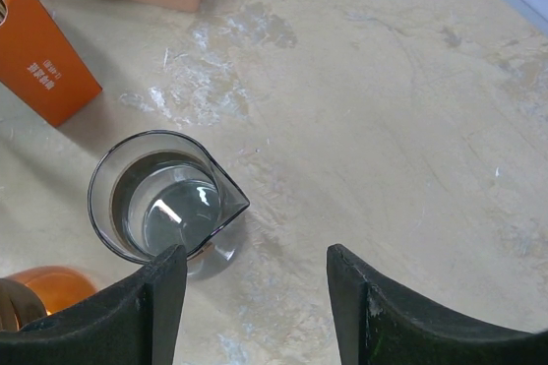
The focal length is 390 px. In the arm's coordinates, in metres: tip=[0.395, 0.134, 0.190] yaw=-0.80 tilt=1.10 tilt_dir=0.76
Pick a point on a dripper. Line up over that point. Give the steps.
Dripper: pixel (51, 285)
Spot straight below the gripper: (251, 272)
Offset right in the image ≈ -0.144 m
Offset up in the image ≈ -0.012 m
Image right, in the arm's axes = (cos(yaw), sin(yaw)) = (cos(-0.80), sin(-0.80)) = (0.697, -0.717)
Image up, in the arm's axes = (-sin(yaw), cos(yaw)) = (0.717, 0.697)
Move = offset right * image right + offset up * image up = -0.144 * (0.697, -0.717) + (-0.012) * (0.717, 0.697) = (-0.109, 0.095) m
New position = tip + move = (0.395, 0.134) + (-0.109, 0.095) = (0.286, 0.229) m
Distance to move = sqrt((-0.109)^2 + 0.095^2) = 0.145 m
Lined up before moving (within 0.02 m)? 0.145 >= 0.02, so no
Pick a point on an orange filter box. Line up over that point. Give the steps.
Orange filter box: pixel (27, 49)
Spot straight below the gripper: (251, 272)
Offset right in the image ≈ -0.150 m
Offset up in the image ≈ 0.140 m
Image right, in the arm's axes = (cos(yaw), sin(yaw)) = (cos(-0.80), sin(-0.80)) = (0.697, -0.717)
Image up, in the arm's axes = (-sin(yaw), cos(yaw)) = (0.717, 0.697)
Move = offset right * image right + offset up * image up = -0.150 * (0.697, -0.717) + 0.140 * (0.717, 0.697) = (-0.004, 0.205) m
New position = tip + move = (0.395, 0.134) + (-0.004, 0.205) = (0.391, 0.339) m
Distance to move = sqrt((-0.004)^2 + 0.205^2) = 0.205 m
Lined up before moving (within 0.02 m)? 0.205 >= 0.02, so no
